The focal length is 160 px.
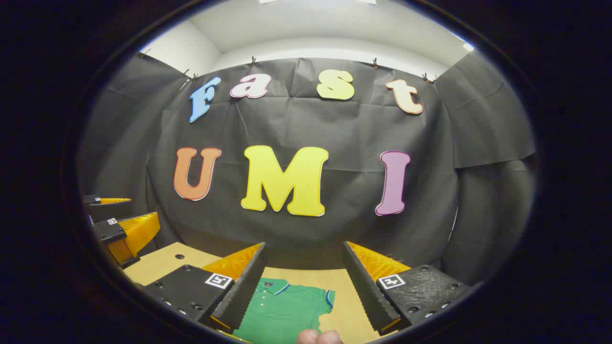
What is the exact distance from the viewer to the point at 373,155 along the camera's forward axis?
1.962ft

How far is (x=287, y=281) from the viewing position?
1.627 ft

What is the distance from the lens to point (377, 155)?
0.59 meters

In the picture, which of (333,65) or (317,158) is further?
(333,65)

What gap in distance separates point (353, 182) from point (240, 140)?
0.53m

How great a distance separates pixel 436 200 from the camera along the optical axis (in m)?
0.54

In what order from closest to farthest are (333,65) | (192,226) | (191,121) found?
(192,226) < (191,121) < (333,65)

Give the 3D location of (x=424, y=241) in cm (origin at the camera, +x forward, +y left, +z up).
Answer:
(54.2, -60.4, -38.3)

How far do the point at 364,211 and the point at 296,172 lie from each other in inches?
12.87

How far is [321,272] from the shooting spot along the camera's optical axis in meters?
0.59

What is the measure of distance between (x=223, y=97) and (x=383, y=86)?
3.077 feet

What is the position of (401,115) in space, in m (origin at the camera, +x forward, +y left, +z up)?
(0.621, -0.482, 0.350)

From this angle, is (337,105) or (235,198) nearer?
(235,198)

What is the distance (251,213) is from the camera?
1.880 ft

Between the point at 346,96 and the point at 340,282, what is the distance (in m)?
1.01

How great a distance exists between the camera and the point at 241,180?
0.59m

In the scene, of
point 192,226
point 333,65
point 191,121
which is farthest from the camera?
point 333,65

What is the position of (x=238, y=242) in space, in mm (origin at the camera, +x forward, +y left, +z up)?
(560, 301, -332)

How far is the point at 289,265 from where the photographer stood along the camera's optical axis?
592 millimetres

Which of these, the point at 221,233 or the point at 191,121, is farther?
the point at 191,121

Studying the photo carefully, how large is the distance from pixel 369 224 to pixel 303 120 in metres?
0.58

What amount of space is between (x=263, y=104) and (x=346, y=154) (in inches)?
19.13

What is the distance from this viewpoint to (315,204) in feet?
1.89
